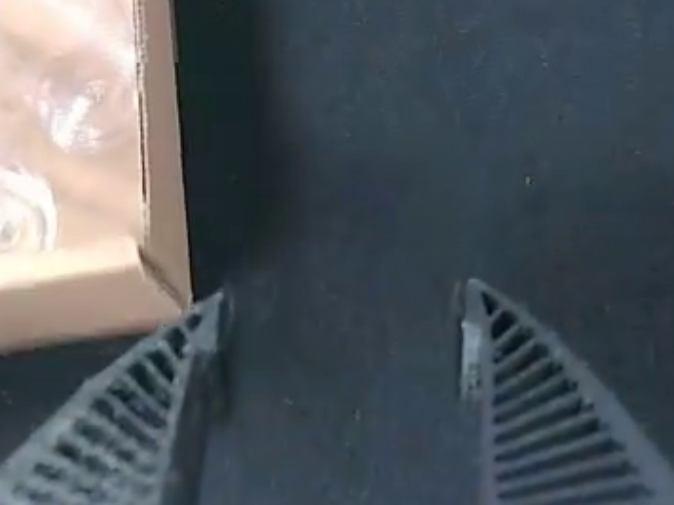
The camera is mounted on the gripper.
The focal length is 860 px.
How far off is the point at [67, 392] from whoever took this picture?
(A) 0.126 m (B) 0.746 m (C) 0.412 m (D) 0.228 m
D
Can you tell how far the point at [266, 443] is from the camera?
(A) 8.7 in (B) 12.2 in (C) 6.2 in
A
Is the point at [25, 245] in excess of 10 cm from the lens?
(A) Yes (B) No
A
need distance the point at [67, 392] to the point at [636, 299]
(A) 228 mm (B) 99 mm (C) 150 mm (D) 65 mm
C
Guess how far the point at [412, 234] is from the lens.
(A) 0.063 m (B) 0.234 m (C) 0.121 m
B
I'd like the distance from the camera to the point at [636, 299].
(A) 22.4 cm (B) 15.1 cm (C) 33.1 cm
A
